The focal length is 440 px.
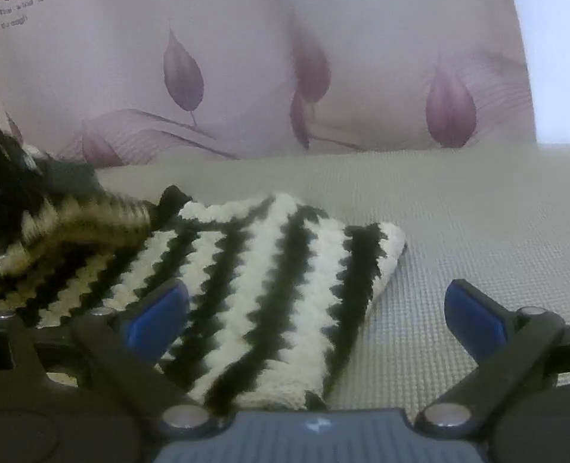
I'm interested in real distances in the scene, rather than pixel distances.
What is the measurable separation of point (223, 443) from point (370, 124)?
42.4 centimetres

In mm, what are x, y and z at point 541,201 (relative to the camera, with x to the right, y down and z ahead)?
(202, -20, 314)

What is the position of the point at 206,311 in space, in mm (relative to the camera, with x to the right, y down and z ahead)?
(-41, 42, 230)

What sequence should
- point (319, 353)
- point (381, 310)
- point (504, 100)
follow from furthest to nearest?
point (504, 100) → point (381, 310) → point (319, 353)

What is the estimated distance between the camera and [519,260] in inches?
9.94

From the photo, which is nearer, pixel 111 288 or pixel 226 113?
pixel 111 288

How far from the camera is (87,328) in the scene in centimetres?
8.4

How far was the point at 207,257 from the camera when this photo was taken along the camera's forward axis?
0.282 meters

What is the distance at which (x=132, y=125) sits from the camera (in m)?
0.519

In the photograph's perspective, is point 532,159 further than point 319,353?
Yes

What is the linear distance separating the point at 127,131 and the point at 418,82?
0.347 m

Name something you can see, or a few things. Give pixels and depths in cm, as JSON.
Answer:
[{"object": "leaf-print curtain", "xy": [214, 19], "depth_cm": 43.9}, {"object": "desk", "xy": [562, 210], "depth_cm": 29.5}]

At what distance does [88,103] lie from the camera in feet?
1.670

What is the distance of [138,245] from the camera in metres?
0.305

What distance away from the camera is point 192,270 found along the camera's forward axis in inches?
10.70

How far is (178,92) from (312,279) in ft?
1.119

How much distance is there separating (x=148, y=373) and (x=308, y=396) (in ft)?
0.332

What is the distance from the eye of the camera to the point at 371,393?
0.185 metres
